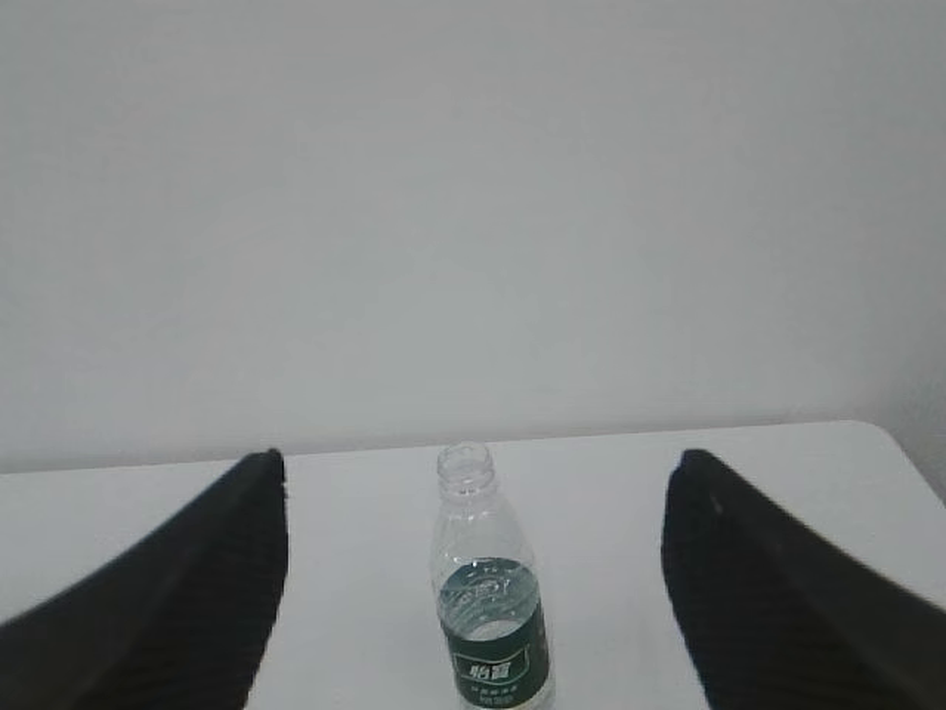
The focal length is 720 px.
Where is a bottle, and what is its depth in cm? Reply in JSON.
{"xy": [481, 553], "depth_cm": 38.3}
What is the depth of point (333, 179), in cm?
57.7
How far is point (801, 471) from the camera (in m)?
0.591
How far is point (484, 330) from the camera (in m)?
0.639
